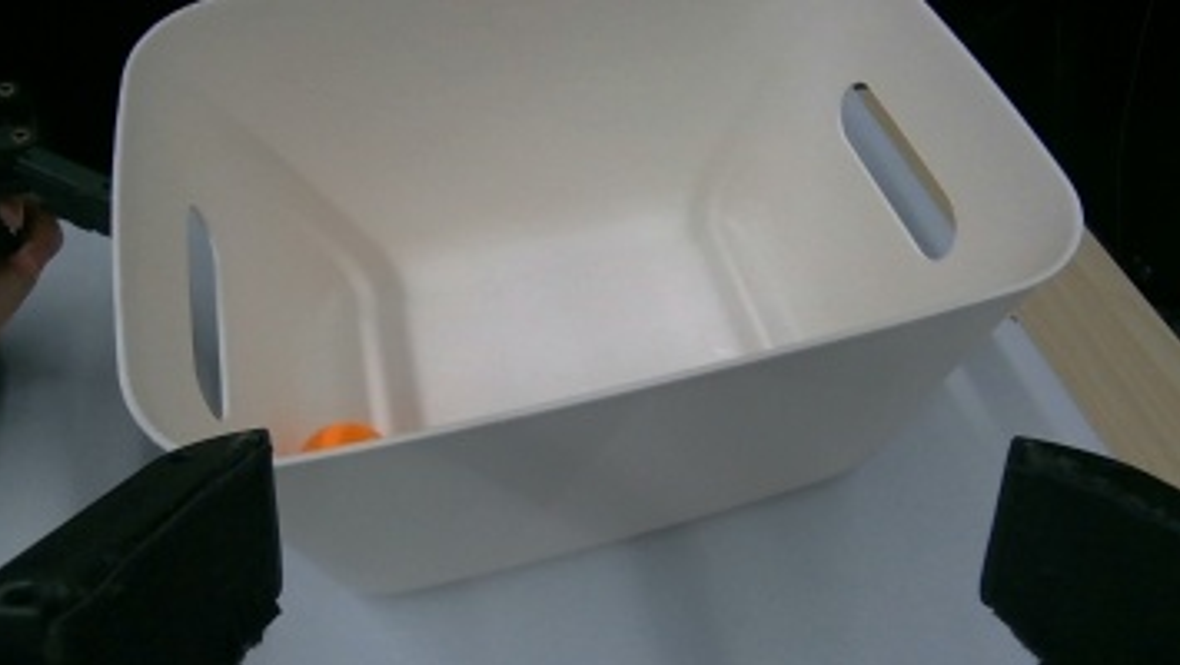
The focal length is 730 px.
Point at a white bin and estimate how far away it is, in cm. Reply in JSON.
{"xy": [586, 413], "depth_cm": 17.4}
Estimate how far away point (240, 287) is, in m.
0.27
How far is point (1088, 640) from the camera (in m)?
0.07
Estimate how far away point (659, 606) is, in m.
0.29
